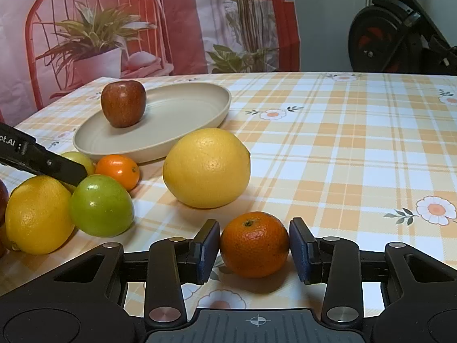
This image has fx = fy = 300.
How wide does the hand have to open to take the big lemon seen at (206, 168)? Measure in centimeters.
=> 5.9
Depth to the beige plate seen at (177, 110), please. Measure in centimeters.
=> 38.9
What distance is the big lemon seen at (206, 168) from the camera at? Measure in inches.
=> 7.5
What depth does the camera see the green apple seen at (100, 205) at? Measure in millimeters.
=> 183
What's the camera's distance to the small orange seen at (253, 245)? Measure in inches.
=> 5.3
